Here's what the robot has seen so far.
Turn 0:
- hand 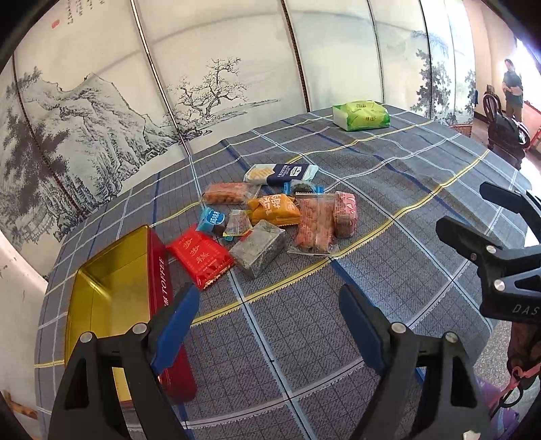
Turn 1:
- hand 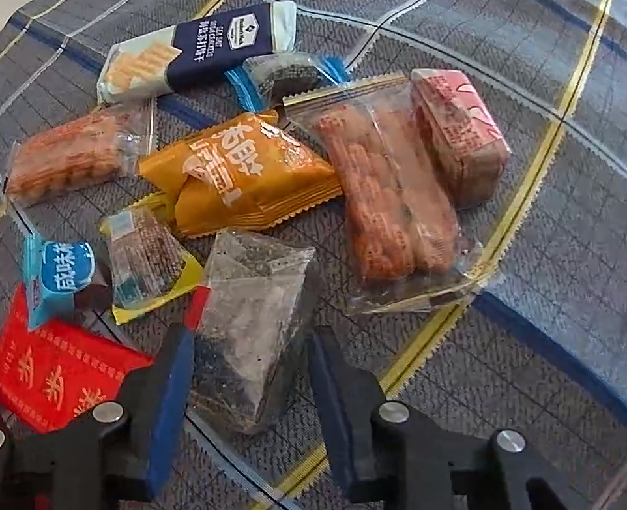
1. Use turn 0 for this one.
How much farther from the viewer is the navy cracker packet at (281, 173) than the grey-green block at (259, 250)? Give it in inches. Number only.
4.7
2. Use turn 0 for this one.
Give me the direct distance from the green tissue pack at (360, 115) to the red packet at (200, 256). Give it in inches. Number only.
18.7
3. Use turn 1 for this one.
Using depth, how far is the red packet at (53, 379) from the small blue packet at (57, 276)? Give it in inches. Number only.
1.8
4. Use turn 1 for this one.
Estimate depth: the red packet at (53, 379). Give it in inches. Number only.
5.4
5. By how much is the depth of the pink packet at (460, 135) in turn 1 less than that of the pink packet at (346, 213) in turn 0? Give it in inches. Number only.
3.4
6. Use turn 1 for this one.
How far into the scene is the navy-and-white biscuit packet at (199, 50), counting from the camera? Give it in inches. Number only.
7.6
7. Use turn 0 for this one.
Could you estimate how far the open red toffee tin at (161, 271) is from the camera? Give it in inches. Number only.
9.2
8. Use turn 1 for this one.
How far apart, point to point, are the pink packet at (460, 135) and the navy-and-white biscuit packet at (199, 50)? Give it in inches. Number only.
5.7
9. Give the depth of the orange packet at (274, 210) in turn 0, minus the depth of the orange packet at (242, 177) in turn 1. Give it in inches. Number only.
4.7
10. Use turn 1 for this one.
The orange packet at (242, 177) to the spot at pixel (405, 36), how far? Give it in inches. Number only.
5.3
